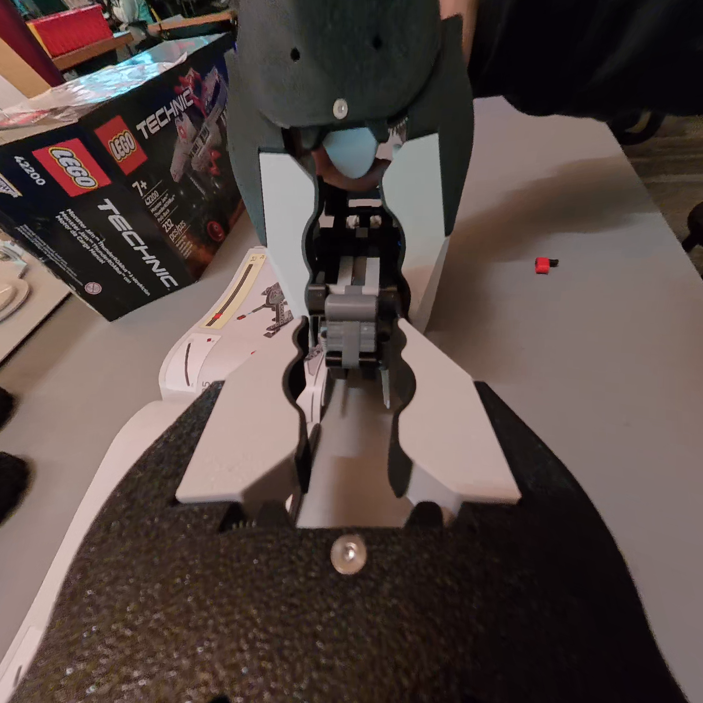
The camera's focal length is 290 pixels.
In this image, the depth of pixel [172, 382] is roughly 8.6 in.
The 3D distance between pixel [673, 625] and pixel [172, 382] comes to 11.8 in.
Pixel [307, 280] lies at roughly 6.1 in from the camera.
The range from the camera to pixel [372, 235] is 7.2 in.
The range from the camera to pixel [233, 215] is 14.2 in.
